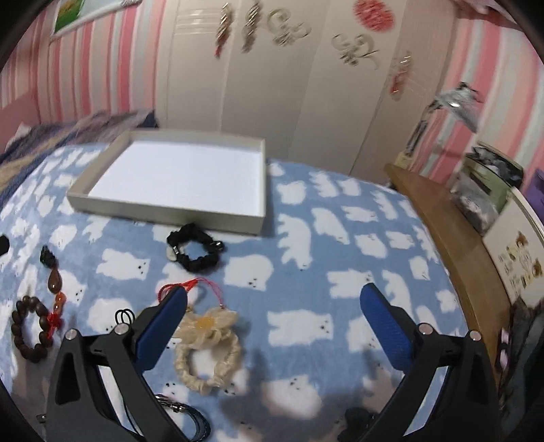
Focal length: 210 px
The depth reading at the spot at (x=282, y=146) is 111 centimeters.
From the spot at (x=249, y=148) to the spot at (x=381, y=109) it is 93 centimeters.
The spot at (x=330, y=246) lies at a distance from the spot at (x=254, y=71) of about 93 centimeters.
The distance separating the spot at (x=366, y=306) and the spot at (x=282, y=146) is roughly 112 centimeters.
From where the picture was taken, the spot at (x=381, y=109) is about 91 centimeters away.
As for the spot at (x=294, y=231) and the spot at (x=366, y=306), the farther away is the spot at (x=294, y=231).
